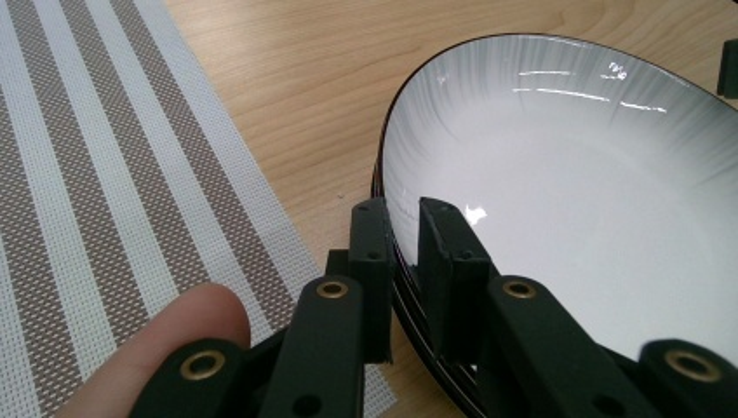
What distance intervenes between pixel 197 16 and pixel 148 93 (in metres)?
0.065

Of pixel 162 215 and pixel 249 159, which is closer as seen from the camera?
pixel 162 215

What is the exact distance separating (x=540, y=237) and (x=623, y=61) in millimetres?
94

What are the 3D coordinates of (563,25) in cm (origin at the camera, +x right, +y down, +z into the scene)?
(14.3, -13.6, 27.7)

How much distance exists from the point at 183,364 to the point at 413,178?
0.113m

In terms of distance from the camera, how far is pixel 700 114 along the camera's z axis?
171 millimetres

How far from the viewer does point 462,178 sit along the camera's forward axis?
169mm

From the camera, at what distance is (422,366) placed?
13.7cm

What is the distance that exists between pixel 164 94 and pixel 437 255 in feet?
0.537

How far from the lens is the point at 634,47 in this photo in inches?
10.93

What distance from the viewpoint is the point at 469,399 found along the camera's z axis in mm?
85

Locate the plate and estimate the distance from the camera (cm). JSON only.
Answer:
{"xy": [564, 201], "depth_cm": 17.5}

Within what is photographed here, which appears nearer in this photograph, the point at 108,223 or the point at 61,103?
the point at 108,223

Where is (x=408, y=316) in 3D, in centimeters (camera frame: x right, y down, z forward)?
(1.0, 2.7, 9.4)

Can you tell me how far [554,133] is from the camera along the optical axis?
18.8 centimetres

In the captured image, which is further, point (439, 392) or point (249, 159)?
point (249, 159)

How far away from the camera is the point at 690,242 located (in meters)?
0.171

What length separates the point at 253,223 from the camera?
154 mm
